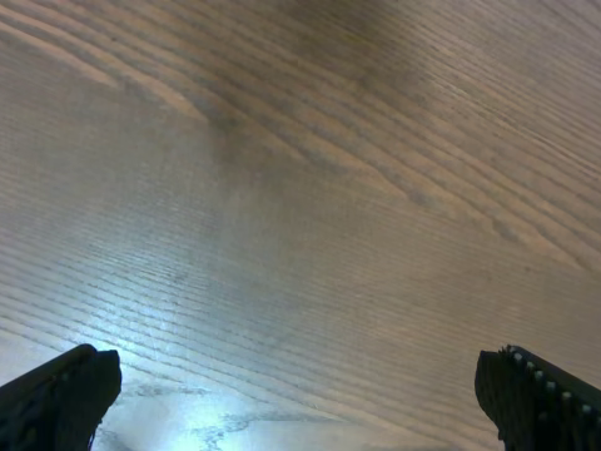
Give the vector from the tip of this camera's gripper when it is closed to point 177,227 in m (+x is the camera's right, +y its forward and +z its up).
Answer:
(-0.085, 0.188, 0.033)

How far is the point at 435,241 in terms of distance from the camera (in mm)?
326

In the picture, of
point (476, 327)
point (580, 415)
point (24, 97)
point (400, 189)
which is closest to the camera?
point (580, 415)

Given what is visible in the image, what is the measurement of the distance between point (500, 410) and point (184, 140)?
24.6 cm

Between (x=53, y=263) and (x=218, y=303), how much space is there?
0.112m

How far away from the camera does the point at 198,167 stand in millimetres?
283

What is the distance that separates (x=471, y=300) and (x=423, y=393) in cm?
8.7

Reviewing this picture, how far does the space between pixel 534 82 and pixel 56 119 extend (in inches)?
14.36

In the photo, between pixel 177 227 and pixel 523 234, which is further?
pixel 523 234

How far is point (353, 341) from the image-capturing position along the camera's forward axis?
0.317m

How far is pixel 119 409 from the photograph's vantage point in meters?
0.283

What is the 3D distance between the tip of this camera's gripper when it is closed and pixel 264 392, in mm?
230

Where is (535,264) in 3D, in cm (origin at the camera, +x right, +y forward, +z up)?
(20.3, 34.9, -3.4)

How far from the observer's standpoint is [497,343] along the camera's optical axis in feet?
1.135

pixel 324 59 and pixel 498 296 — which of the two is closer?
pixel 324 59

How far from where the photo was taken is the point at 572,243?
35.6cm

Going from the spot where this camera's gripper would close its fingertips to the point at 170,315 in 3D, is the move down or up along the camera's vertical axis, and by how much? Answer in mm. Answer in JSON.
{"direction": "down", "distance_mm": 29}

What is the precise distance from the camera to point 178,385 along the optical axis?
291 mm

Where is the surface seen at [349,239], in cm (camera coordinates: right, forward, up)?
(3.8, 31.1, -1.1)

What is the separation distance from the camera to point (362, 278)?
0.315 metres

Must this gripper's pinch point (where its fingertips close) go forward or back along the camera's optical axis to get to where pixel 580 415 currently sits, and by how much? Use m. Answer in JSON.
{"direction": "back", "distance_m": 0.026}

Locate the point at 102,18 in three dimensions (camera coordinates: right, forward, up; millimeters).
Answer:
(-130, 264, 136)

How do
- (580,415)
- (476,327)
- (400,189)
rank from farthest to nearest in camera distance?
(476,327) → (400,189) → (580,415)

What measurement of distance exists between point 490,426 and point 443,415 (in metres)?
0.048

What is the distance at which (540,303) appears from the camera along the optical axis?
0.353 meters

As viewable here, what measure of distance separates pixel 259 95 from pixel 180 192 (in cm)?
8.8
